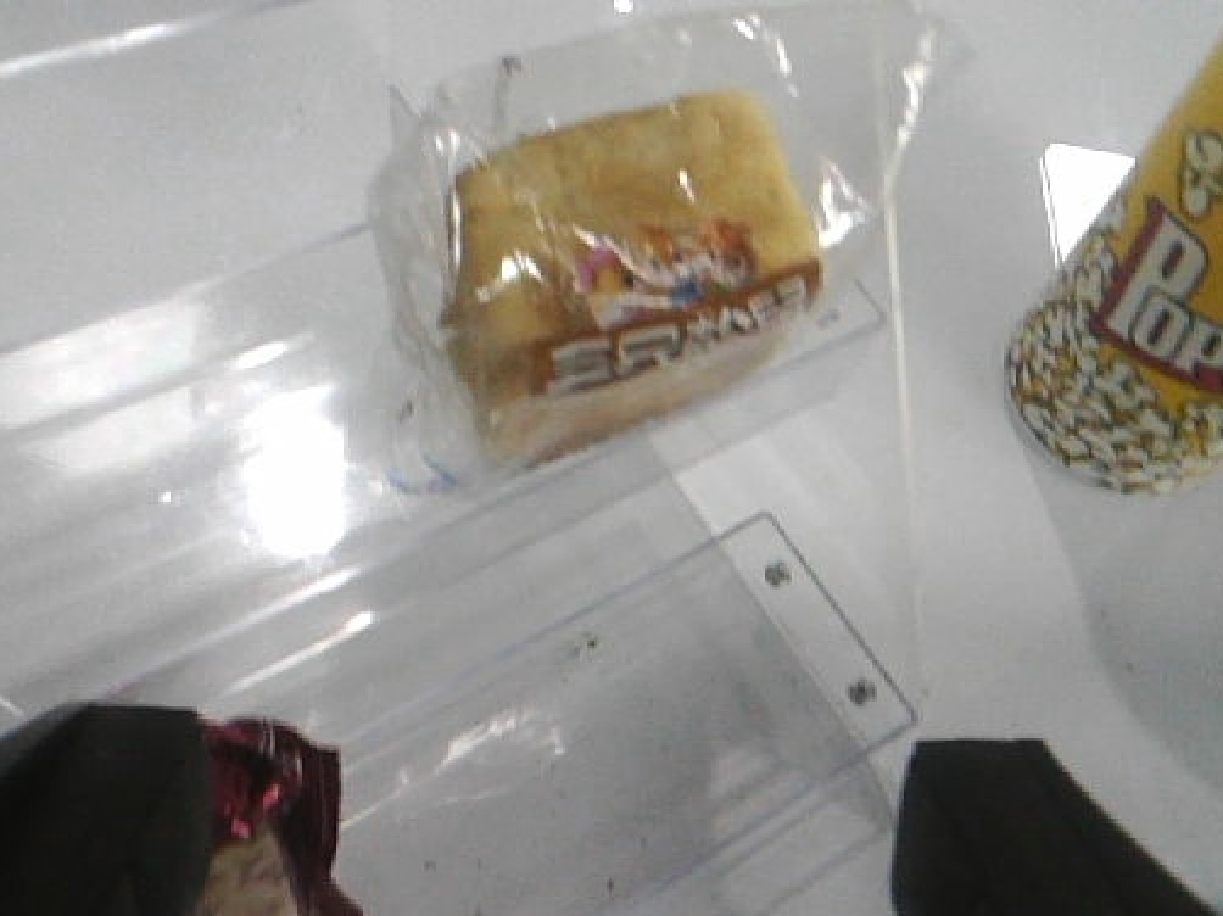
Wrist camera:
**To centre the popcorn cup in a zoomed-in view, which direction should the view window pan, right or left?**
right

**Suppose the robot wants the popcorn cup dead centre in its view. Should it rotate the camera left or right?**
right

